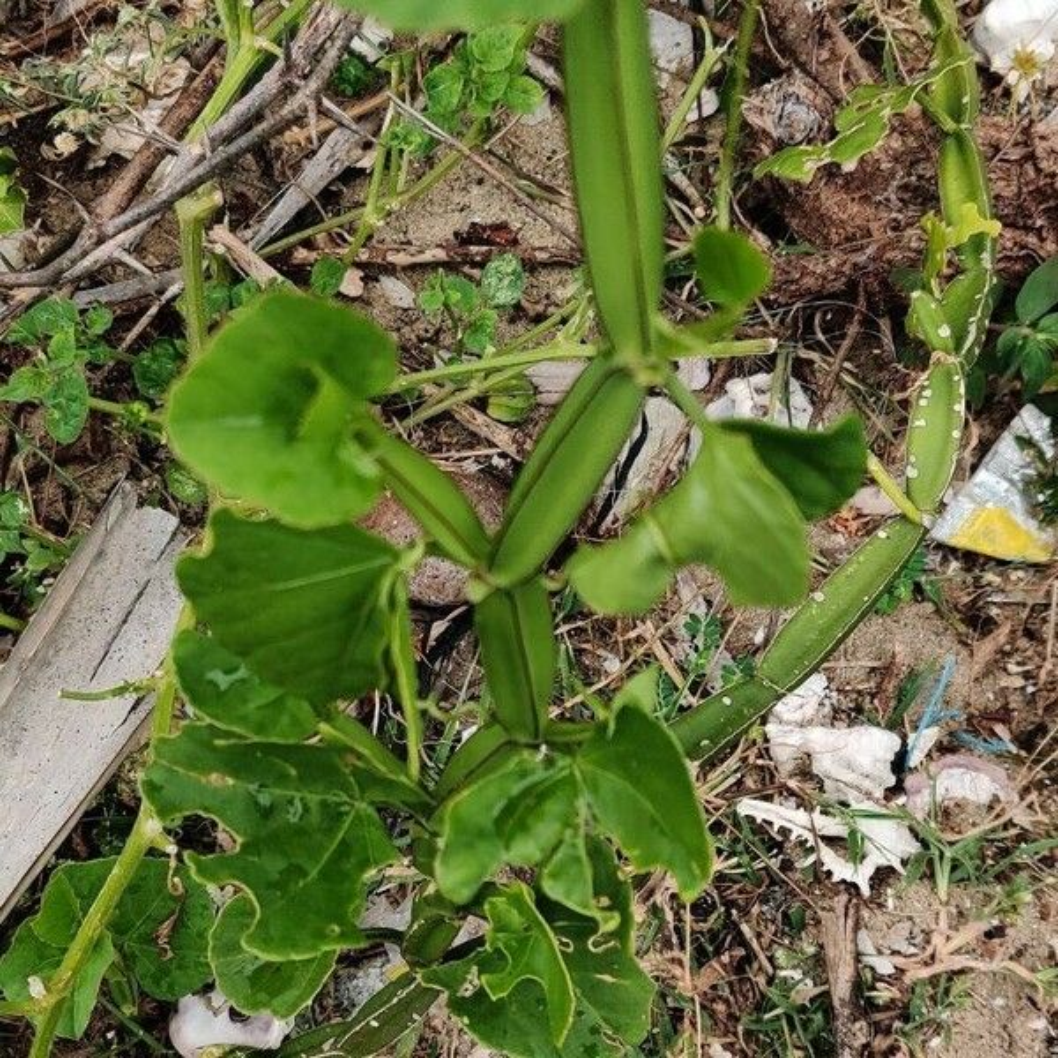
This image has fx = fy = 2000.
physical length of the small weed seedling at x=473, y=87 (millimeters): 58
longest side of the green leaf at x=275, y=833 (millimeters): 70
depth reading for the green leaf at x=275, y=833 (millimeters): 500
